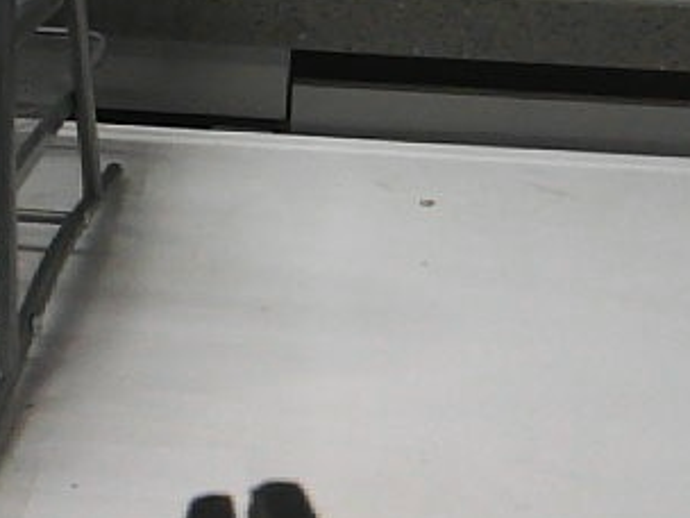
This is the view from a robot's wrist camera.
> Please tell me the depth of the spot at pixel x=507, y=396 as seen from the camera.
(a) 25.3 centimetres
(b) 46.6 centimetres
(b)
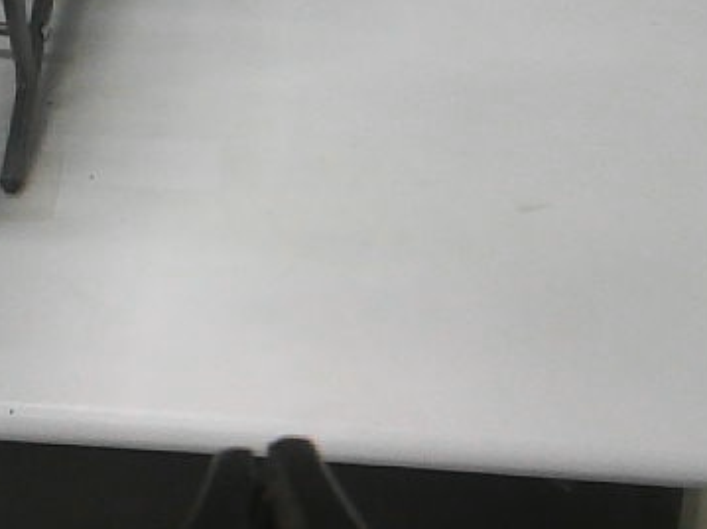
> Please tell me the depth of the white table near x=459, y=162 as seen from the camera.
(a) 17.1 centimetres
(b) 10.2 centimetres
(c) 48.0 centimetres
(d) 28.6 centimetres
(c)
